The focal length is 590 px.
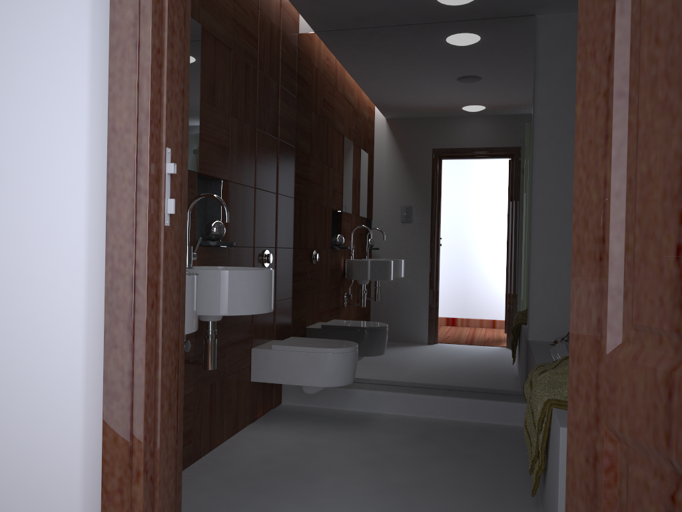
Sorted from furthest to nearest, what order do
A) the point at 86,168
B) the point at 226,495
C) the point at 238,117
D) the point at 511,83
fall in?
the point at 511,83 → the point at 238,117 → the point at 226,495 → the point at 86,168

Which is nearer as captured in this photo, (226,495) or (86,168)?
(86,168)

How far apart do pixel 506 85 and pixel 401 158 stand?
0.73m

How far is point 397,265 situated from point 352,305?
37cm

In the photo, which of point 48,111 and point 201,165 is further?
point 201,165

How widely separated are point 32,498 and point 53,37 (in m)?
0.87

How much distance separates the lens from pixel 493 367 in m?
3.45

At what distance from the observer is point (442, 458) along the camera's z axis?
2.72 meters

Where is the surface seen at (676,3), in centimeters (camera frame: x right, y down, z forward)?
(37, -28, 64)

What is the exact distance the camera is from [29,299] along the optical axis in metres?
1.13

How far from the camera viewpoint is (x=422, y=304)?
3.56m

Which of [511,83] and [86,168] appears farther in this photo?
[511,83]

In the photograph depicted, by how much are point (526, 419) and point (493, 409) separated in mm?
1037

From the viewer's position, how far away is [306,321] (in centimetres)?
374

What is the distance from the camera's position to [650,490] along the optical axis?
67 cm

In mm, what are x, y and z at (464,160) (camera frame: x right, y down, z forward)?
(730, -565, 3489)

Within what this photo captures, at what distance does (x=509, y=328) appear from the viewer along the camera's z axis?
11.2ft

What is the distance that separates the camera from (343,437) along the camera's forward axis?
9.82 ft

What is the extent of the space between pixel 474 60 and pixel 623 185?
2.97m

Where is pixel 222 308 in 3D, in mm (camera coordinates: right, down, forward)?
(-431, 190, 2152)

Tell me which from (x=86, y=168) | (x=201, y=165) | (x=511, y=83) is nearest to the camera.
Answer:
(x=86, y=168)

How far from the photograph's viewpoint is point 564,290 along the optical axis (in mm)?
3372

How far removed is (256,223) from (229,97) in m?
0.68
